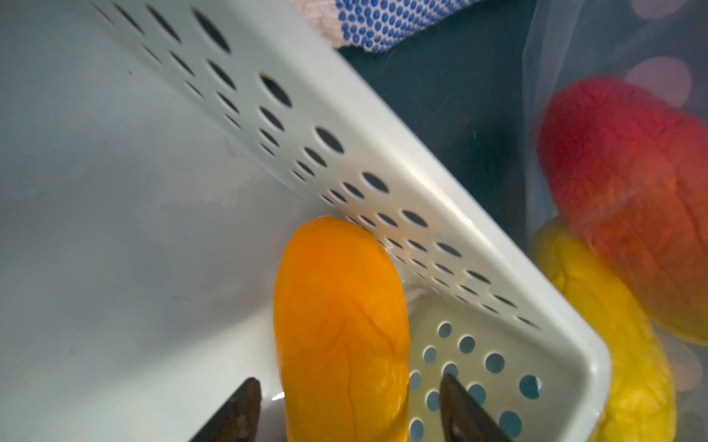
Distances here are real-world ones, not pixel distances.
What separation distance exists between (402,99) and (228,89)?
0.303 ft

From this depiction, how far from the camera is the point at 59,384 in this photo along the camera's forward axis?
0.100 metres

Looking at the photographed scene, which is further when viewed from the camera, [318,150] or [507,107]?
[507,107]

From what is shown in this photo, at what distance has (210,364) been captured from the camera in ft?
0.383

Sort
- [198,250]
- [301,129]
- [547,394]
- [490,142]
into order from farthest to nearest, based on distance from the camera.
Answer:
[490,142] > [198,250] > [547,394] > [301,129]

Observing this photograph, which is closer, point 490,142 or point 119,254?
point 119,254

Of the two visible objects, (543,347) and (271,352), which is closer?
(543,347)

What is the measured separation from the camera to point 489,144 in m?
0.151

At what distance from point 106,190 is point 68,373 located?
71mm

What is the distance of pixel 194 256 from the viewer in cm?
10.9

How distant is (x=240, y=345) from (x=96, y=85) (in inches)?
4.46

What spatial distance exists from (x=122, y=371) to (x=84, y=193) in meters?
0.071

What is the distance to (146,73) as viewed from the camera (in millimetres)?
96

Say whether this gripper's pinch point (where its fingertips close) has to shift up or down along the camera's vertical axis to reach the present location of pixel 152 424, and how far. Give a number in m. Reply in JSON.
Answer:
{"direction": "down", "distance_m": 0.028}

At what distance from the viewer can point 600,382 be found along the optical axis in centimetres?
8.0

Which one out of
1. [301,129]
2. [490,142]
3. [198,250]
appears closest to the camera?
[301,129]

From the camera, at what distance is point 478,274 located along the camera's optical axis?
0.250ft

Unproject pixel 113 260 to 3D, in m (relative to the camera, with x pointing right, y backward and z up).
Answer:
(-0.096, -0.101, -0.007)

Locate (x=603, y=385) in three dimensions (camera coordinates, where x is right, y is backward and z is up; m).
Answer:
(0.083, -0.080, -0.044)

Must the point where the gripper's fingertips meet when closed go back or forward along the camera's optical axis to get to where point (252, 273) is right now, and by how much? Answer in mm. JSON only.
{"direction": "forward", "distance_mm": 22}

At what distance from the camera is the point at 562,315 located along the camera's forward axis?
7.3 cm

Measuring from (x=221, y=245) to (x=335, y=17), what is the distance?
10.3 centimetres

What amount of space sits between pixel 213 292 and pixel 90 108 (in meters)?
0.080

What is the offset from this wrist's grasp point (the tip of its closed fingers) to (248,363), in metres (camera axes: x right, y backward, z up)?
(-0.050, -0.027, -0.006)

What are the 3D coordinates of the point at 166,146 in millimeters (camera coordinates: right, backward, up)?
(-75, -101, 36)

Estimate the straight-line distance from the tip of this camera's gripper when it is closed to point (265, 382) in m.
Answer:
0.056

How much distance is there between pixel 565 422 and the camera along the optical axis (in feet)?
0.267
